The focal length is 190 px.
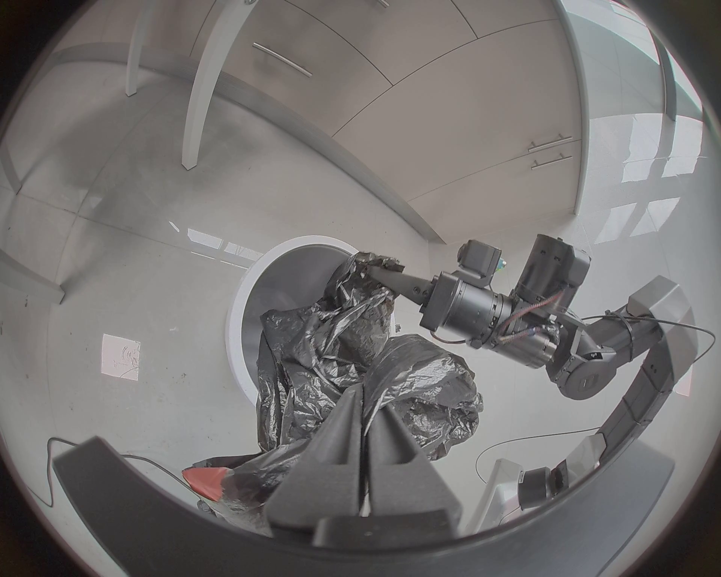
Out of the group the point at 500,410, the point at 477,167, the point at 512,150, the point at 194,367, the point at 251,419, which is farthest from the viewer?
the point at 500,410

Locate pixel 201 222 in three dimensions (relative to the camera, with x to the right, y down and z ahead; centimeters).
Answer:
(-32.5, -13.5, 31.6)

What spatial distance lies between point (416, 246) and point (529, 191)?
577 millimetres

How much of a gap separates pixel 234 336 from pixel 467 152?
0.69 meters

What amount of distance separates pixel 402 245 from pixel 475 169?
440 mm

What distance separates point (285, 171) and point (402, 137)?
0.34m

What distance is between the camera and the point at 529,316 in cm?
14.0

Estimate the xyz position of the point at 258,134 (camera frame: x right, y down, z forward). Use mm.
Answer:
(-289, -435, 419)

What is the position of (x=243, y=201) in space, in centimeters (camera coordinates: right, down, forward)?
(-27.1, -20.0, 38.7)

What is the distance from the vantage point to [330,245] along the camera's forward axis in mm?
244

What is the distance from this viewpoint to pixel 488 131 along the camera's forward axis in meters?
0.38

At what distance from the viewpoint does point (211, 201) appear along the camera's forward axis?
1.090ft

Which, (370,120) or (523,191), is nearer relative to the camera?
(370,120)

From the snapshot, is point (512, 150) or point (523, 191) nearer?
point (512, 150)

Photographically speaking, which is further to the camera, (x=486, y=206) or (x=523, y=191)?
(x=486, y=206)

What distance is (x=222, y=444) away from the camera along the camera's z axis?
10.43 inches

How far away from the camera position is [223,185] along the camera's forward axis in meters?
0.35

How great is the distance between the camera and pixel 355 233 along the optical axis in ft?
2.12

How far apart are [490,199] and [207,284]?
920 mm

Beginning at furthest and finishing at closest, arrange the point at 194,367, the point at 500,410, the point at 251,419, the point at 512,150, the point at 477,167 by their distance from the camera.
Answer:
the point at 500,410 > the point at 477,167 > the point at 512,150 > the point at 251,419 > the point at 194,367

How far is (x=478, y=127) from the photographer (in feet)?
1.23

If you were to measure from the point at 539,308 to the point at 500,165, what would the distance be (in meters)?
0.61

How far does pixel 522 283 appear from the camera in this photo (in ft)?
0.48
